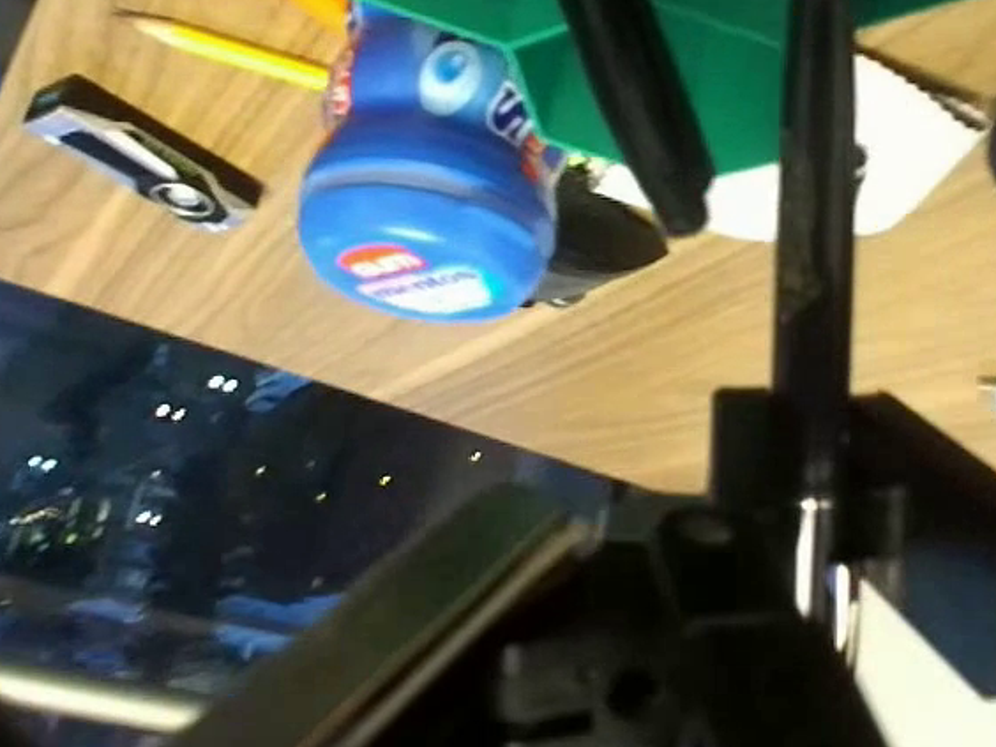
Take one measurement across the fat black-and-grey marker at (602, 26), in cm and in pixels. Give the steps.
Actual size ≈ 1.3 cm
Edge pixels: (571, 39), (652, 8)
Apparent size = √((652 − 571)² + (39 − 8)²) = 87 px
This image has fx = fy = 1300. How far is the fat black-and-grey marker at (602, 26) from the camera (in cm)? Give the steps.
Depth = focal length × actual size ÷ apparent size = 1300 × 1.3 ÷ 87 = 19.4 cm
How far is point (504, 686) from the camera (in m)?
0.106
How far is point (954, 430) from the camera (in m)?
0.612
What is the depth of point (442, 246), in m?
0.269
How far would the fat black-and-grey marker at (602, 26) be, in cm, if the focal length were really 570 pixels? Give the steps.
Depth = focal length × actual size ÷ apparent size = 570 × 1.3 ÷ 87 = 8.5 cm
